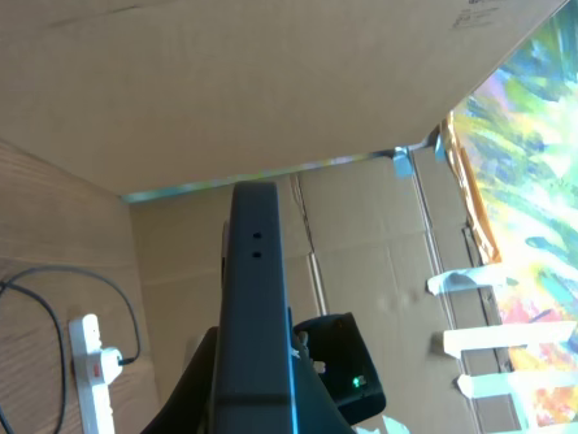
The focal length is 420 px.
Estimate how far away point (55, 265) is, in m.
0.65
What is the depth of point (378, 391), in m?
0.29
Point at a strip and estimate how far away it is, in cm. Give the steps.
Location: (542, 331)
Edges: (443, 345), (573, 329)
Apparent size = √((573 − 443)² + (345 − 329)²) = 131 px
Actual size ≈ 33.3 cm
Depth = focal length × actual size ÷ apparent size = 420 × 33.3 ÷ 131 = 106.8 cm
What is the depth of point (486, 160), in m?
1.09
